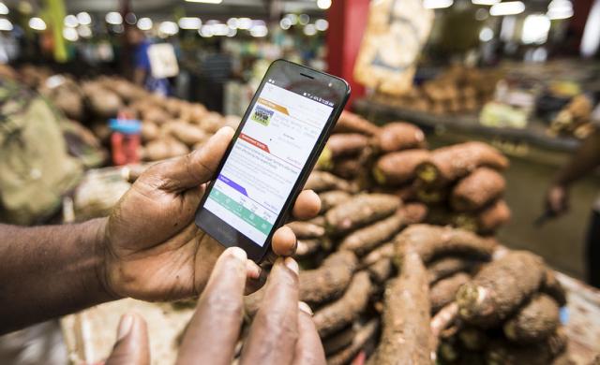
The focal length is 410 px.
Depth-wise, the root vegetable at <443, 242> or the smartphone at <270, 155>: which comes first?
The smartphone
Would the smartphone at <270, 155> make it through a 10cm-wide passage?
Yes
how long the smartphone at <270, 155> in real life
14.8cm
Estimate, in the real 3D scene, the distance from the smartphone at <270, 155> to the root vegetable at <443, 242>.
24.8cm
